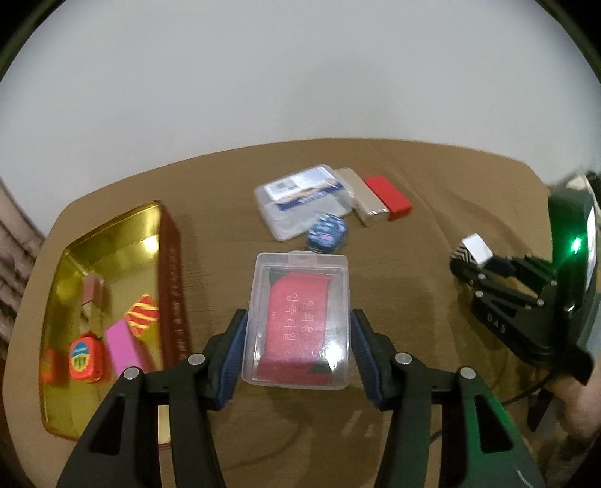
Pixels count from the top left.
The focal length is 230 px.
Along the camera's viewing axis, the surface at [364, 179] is 26.9 centimetres out.
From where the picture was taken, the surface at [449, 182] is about 29.0 centimetres away.
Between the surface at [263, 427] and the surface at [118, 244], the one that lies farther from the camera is the surface at [118, 244].
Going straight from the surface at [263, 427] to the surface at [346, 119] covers 41.6 centimetres.
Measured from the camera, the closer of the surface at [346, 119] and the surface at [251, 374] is the surface at [251, 374].
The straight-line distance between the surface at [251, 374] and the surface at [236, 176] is 28.1 centimetres.
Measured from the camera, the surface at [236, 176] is 31.3 centimetres away.
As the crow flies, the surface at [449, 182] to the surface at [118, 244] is 48.2 centimetres.
